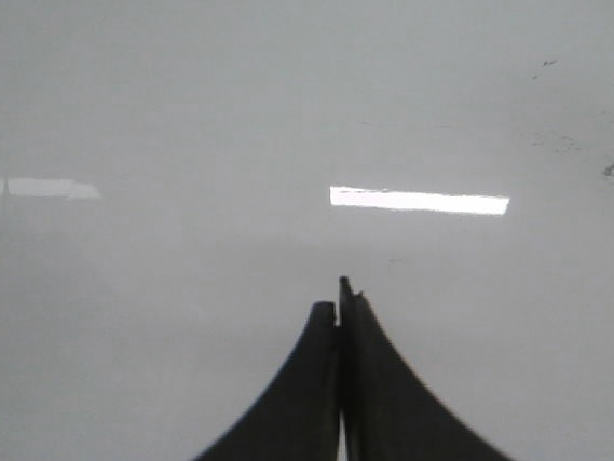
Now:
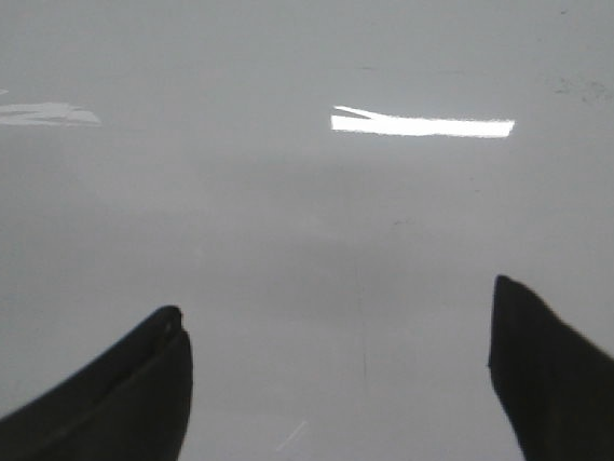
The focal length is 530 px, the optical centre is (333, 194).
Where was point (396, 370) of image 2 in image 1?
hidden
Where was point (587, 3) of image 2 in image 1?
[554, 70]
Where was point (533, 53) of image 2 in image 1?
[510, 111]
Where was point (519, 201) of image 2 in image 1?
[504, 241]
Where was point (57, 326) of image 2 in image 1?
[71, 363]
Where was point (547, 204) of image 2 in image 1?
[529, 244]
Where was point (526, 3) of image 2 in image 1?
[501, 70]
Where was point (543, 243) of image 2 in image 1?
[527, 280]
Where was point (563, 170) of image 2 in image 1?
[542, 213]
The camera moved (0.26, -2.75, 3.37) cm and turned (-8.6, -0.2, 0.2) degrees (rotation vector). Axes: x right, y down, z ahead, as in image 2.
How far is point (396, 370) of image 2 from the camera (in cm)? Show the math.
Match in image 1: hidden, so can't triangulate
Estimated depth ≈ 35.3 cm
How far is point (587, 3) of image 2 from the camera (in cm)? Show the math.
Match in image 1: (554, 70)
Lens distortion: small
With the camera's turn undone = (554, 70) rotated by (8.6, 0.2, -0.2) degrees = (566, -19)
Parallax in y = -19 - 3 = -22 px
Pixels from centre = -19 - 194 = -213 px
Depth = (focal length * move down - pixels from centre * move ahead) / parallax = (530 * (-2.75) - (-213) * 3.37) / (-22) = (-1457.5 - (-717.81)) / (-22) = -739.69 / (-22) = 33.6 cm
